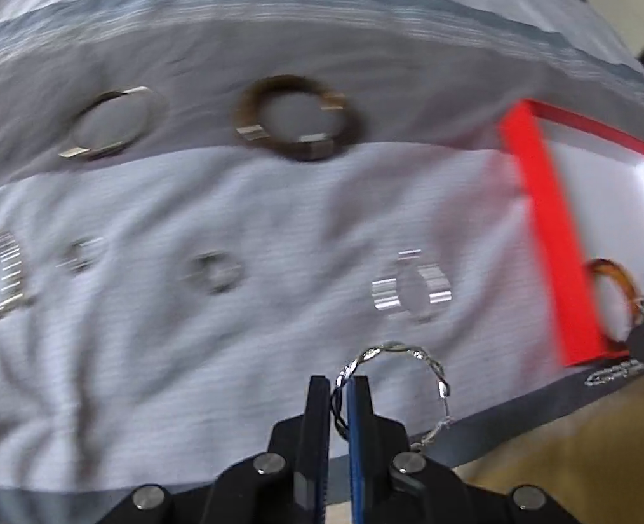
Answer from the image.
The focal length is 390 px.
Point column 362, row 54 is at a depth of 11.7 in.
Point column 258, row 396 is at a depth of 6.7 in.
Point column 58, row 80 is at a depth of 9.1 in.
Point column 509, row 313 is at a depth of 8.6 in.
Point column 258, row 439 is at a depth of 6.3 in.
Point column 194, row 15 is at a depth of 11.3 in.
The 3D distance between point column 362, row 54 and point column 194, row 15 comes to 6.2 in.
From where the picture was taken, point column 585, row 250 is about 10.1 in away.
